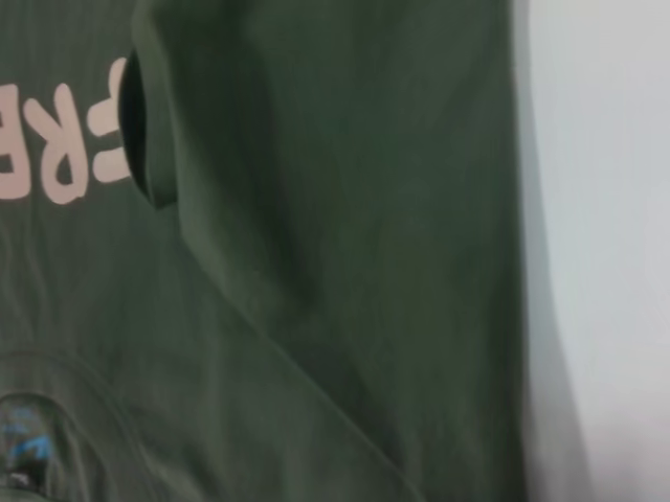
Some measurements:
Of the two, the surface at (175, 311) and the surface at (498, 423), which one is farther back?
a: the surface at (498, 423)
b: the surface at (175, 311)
b

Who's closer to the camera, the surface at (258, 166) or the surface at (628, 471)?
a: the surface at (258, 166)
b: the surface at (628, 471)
b

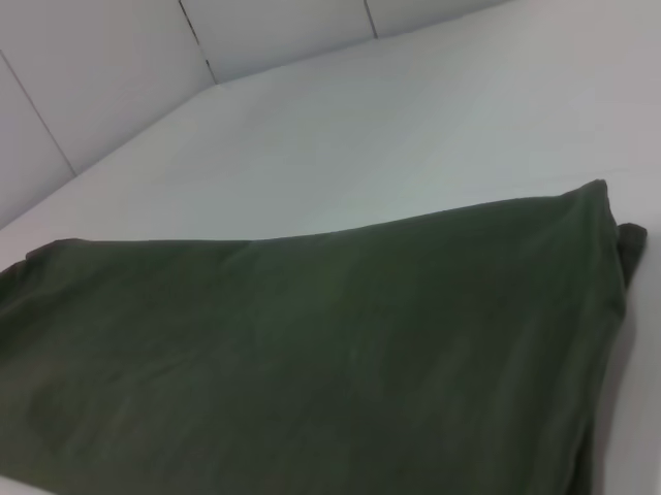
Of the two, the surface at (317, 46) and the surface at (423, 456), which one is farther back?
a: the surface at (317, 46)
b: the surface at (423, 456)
a

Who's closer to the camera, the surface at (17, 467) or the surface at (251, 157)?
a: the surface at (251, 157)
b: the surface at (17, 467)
b

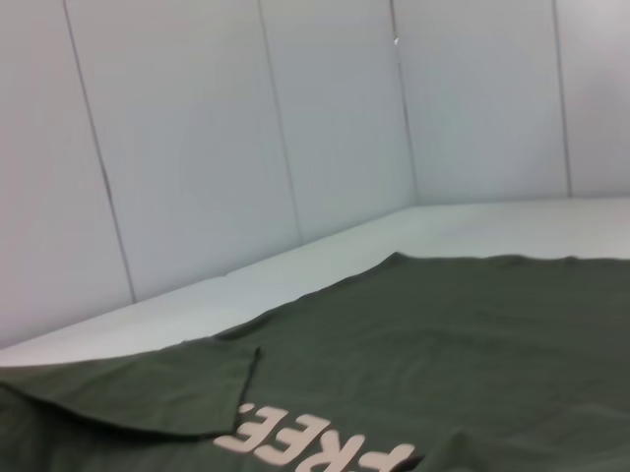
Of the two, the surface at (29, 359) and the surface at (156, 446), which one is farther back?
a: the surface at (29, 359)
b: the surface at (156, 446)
a

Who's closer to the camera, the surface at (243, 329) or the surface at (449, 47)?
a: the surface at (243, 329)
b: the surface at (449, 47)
a

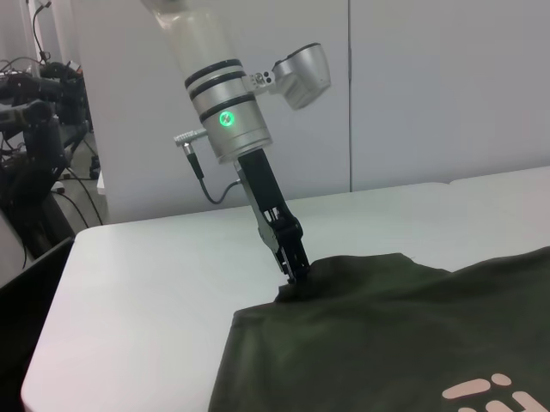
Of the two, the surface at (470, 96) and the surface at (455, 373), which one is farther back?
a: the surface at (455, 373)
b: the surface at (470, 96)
b

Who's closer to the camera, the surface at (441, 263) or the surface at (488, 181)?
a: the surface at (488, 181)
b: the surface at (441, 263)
b

